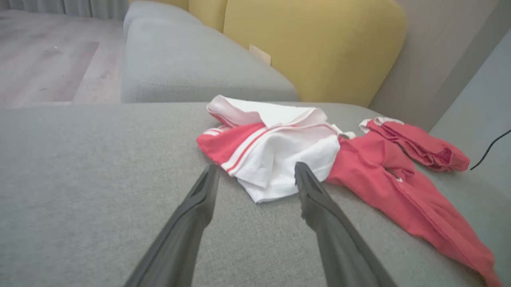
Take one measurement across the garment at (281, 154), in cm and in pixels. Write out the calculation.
Real span ≈ 15.3 cm
Edges: (197, 143), (334, 161)
Span in pixels = √((334 - 197)² + (161 - 143)²) = 138 px
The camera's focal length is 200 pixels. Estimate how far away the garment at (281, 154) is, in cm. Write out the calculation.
Depth = focal length × real span / span in pixels = 200 × 15.3 / 138 = 22.2 cm
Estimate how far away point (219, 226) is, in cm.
16.8
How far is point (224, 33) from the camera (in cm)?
139.1
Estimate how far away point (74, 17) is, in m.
2.29
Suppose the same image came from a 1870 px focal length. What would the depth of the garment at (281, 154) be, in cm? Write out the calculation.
Depth = focal length × real span / span in pixels = 1870 × 15.3 / 138 = 207.3 cm
